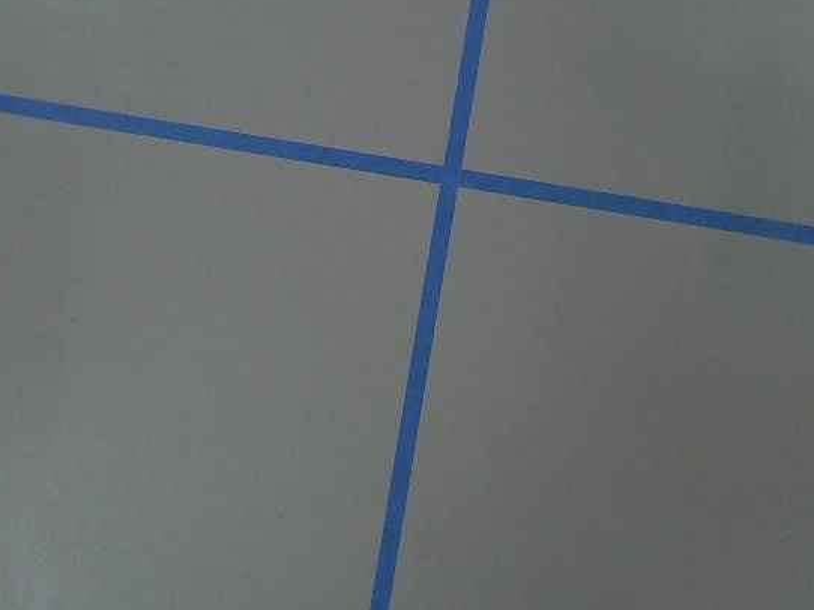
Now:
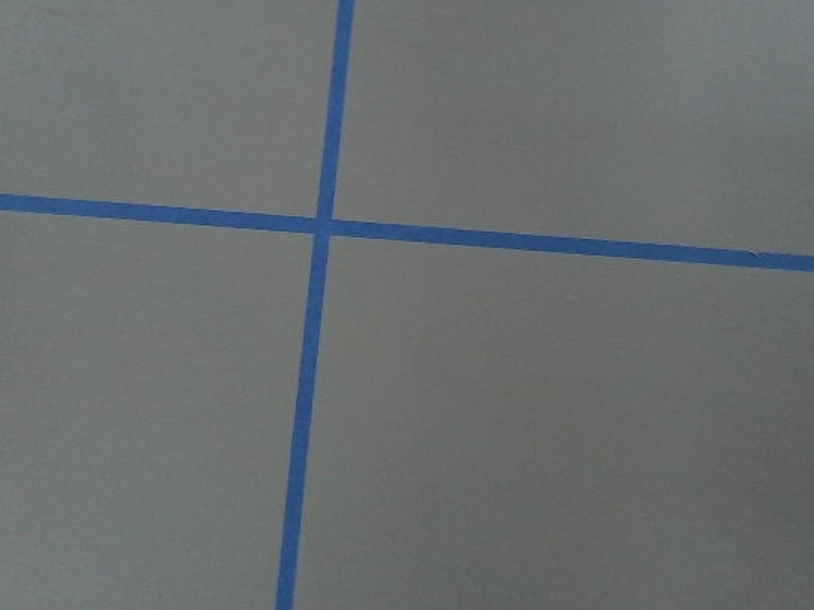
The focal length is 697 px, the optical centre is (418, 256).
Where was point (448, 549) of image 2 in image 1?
[629, 572]
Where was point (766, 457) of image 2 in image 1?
out of view
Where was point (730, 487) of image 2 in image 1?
out of view
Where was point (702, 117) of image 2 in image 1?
out of view
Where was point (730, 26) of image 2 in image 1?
out of view
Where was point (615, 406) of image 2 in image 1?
out of view
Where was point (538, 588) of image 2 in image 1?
out of view
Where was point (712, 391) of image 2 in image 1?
out of view
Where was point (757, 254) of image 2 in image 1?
out of view
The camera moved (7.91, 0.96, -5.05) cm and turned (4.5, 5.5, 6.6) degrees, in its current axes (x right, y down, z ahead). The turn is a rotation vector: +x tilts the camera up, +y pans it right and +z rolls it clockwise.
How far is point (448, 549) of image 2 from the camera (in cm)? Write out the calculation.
Match in image 1: (629, 572)
Lens distortion: small
Corrected for the turn = (629, 572) rotated by (-4.5, -5.5, -6.6) degrees = (603, 607)
Shift in x = 603 − 448 = 155 px
Pixels from centre = 603 − 418 = 185 px
Depth = (focal length × move right − pixels from centre × move ahead) / shift = (697 × 7.91 − 185 × (-5.05)) / 155 = (5513.27 − (-934.25)) / 155 = 6447.52 / 155 = 41.6 cm
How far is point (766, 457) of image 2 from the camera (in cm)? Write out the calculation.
Match in image 1: out of view, so can't triangulate
Depth by eye ≈ 43.7 cm
